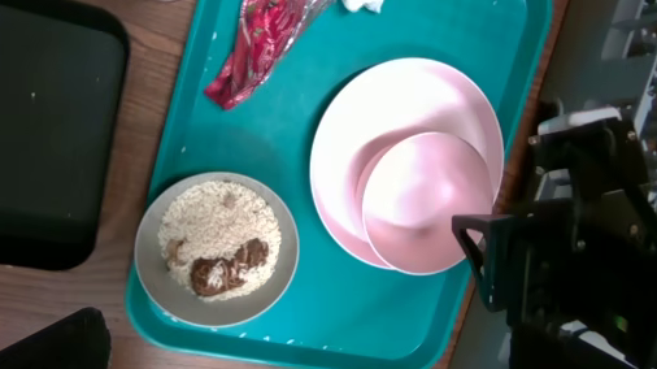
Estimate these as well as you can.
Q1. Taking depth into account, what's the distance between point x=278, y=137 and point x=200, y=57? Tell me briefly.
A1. Around 0.088 m, point to point.

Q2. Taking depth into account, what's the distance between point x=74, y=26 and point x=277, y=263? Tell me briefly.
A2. Around 0.237 m, point to point.

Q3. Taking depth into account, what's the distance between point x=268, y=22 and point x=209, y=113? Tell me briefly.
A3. Around 0.085 m, point to point.

